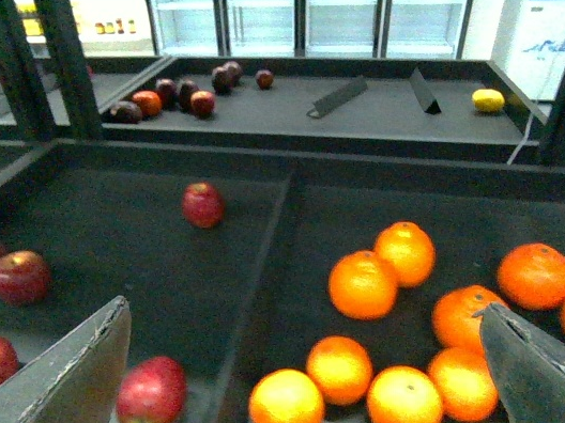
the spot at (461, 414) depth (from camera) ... 0.467 m
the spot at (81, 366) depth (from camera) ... 0.075 m
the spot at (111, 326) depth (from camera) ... 0.086 m
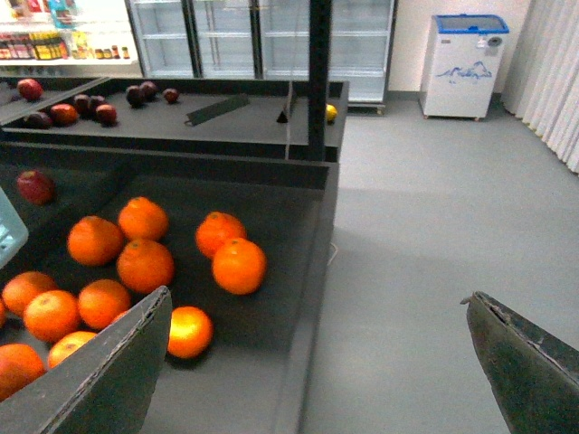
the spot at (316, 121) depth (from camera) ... 0.847 m
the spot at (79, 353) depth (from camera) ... 0.072 m
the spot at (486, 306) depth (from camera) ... 0.092 m
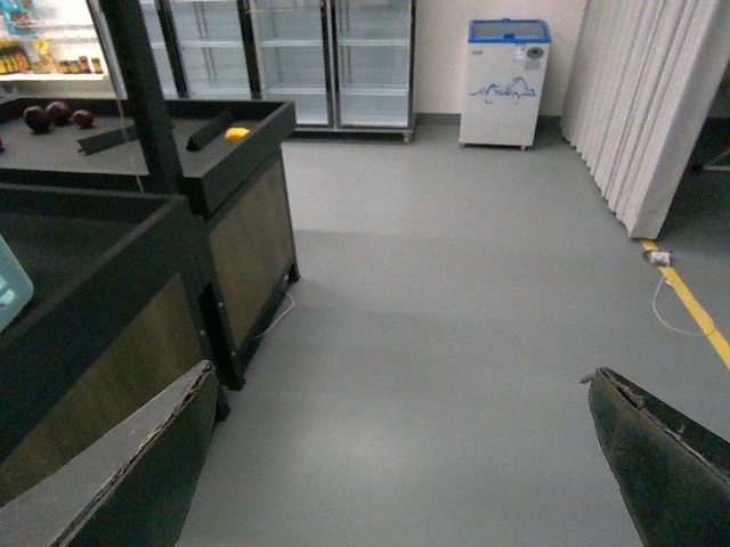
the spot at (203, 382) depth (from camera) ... 0.091 m
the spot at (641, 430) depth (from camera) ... 0.082 m
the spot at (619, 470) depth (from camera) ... 0.089 m
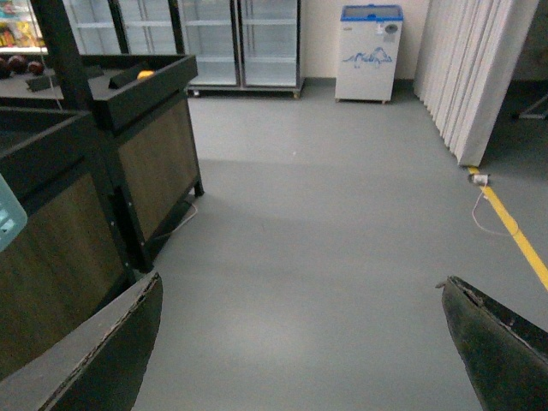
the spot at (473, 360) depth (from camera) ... 0.086 m
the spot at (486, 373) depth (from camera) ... 0.082 m
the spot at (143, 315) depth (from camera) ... 0.085 m
